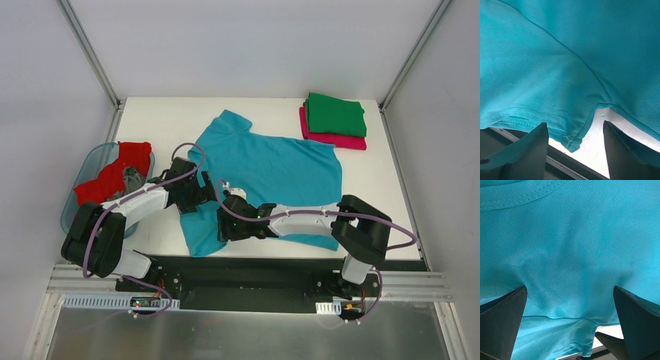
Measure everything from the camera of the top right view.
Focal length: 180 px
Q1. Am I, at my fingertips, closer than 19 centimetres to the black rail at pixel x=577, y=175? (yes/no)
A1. yes

